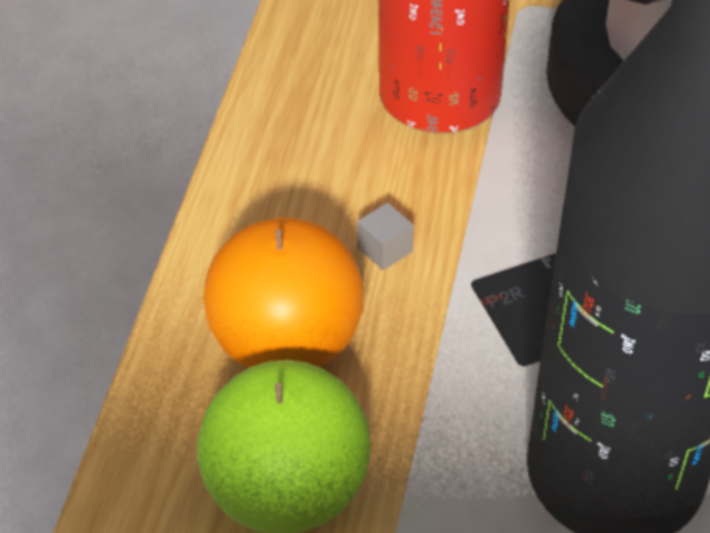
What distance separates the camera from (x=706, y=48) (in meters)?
0.358

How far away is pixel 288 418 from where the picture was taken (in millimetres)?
495

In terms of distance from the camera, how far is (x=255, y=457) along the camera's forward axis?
1.611 ft

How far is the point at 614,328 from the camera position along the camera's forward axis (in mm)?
427

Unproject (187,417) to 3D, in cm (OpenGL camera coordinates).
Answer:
(-7.2, -6.5, -57.1)

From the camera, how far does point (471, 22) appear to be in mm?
621

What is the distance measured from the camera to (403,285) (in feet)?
2.025

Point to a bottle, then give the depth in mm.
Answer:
[682,202], 379 mm

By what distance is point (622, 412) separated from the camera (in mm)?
456

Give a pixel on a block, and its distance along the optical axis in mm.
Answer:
[386,236], 612 mm

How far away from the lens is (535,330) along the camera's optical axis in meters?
0.594
